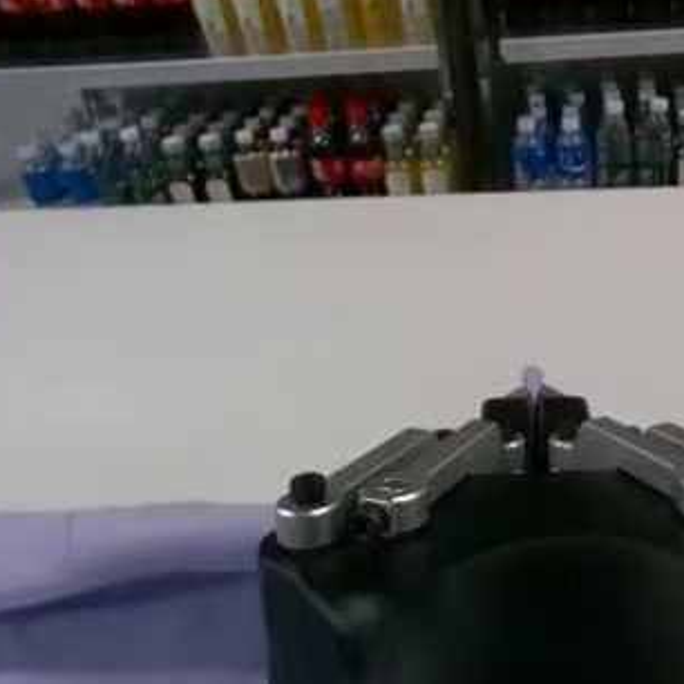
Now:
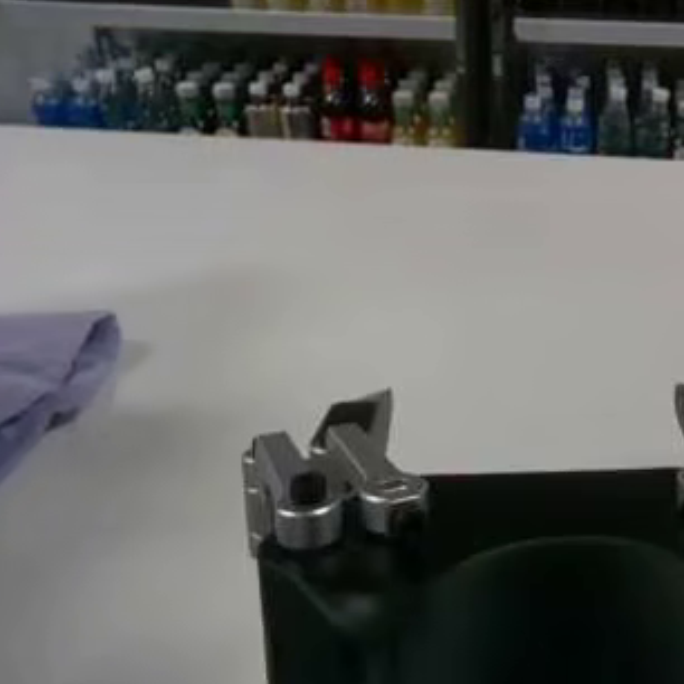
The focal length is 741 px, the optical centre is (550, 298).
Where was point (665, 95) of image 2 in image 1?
[663, 104]
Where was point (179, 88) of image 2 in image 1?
[166, 143]
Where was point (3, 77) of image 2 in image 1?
out of view
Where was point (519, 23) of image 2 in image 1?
[505, 44]
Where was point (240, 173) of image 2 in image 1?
[189, 246]
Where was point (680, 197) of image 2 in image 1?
[682, 223]
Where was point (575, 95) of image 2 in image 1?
[570, 113]
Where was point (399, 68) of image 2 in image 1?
[387, 101]
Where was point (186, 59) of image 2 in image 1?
[173, 112]
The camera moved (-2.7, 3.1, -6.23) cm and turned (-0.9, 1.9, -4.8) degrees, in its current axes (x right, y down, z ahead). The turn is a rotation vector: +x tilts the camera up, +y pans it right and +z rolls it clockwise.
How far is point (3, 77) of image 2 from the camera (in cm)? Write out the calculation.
Same point in image 1: out of view, so can't triangulate
Depth by eye ≈ 139.8 cm
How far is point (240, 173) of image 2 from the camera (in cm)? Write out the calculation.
Same point in image 1: (189, 246)
Lens distortion: small
Without the rotation = (189, 246) rotated by (0.9, -1.9, 4.8) degrees = (164, 202)
Shift in x = 164 - 240 = -76 px
Pixels from centre = 164 - 550 = -386 px
Depth = (focal length × move right - pixels from centre × move ahead) / shift = (741 × (-2.7) - (-386) × (-6.23)) / (-76) = (-2000.7 - 2404.78) / (-76) = -4405.48 / (-76) = 58.0 cm
